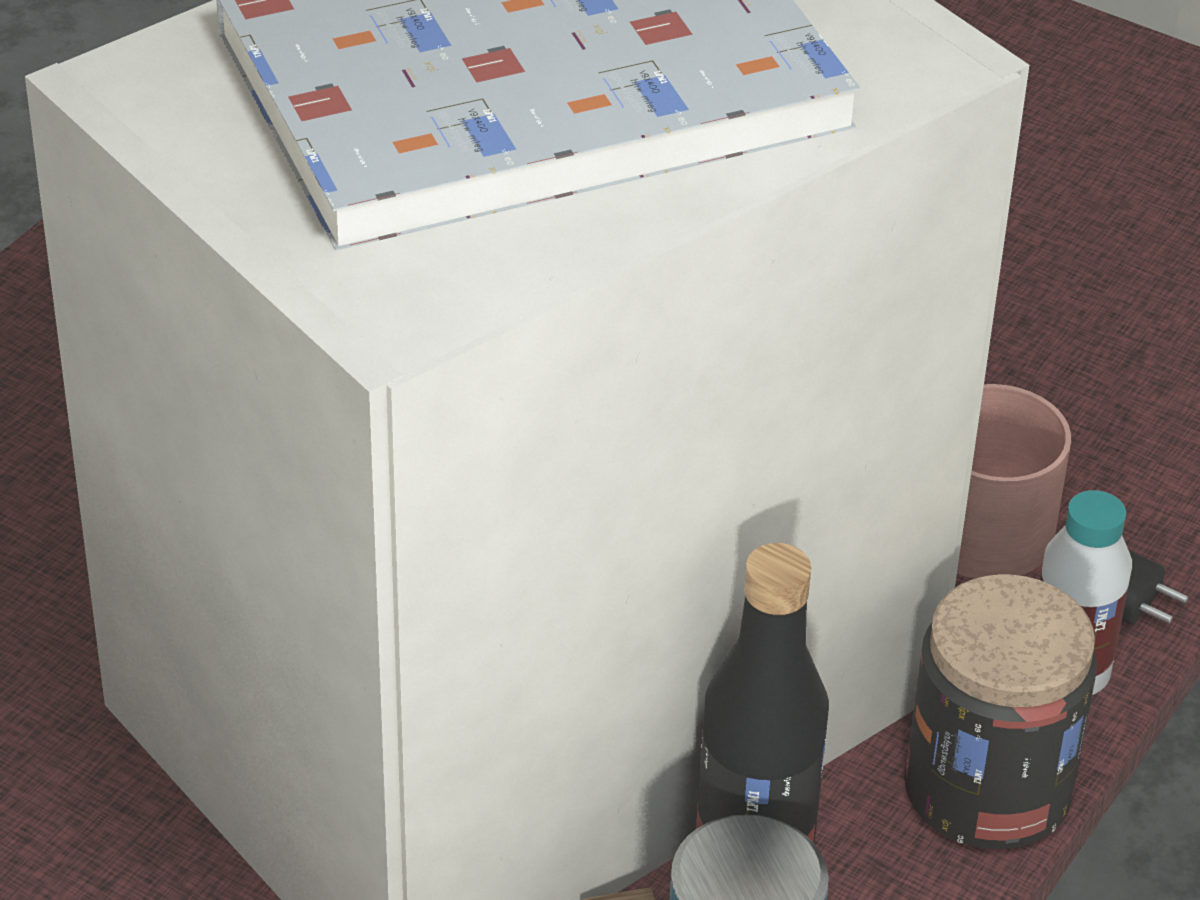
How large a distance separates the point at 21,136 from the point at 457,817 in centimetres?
203.7

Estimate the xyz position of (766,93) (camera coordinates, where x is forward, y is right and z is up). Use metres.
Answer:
(1.363, 0.073, 0.156)

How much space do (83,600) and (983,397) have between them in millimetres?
519

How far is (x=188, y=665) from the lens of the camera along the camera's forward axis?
5.086ft

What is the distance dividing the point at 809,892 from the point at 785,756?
0.228 ft

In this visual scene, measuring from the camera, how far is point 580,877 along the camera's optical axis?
61.53 inches

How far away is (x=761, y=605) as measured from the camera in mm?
1443

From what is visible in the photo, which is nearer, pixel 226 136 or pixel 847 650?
pixel 226 136

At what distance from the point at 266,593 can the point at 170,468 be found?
80 mm

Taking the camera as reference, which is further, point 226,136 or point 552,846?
point 552,846

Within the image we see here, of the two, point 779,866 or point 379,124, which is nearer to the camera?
point 379,124

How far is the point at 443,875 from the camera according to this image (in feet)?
4.85

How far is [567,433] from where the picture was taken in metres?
1.34

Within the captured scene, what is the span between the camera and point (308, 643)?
1.41 m

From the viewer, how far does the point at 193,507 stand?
1.45m

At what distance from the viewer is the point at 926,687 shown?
1.57 m

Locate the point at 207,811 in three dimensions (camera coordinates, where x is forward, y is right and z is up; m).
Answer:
(1.620, -0.204, -0.188)

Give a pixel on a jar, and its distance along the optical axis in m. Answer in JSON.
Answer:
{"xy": [1000, 711], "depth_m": 1.548}
